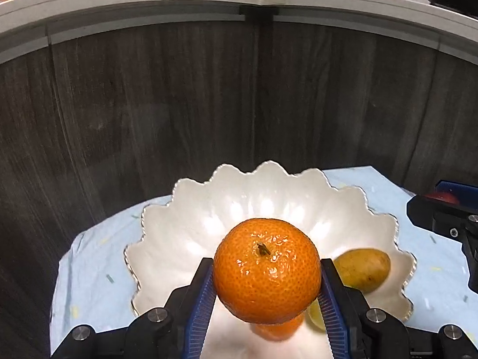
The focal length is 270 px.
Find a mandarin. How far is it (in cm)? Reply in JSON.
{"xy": [265, 261], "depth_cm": 9.4}
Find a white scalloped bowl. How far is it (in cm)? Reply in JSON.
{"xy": [185, 230], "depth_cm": 29.6}
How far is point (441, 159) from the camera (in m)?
0.43
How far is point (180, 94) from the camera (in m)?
0.43
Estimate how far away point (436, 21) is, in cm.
29.8
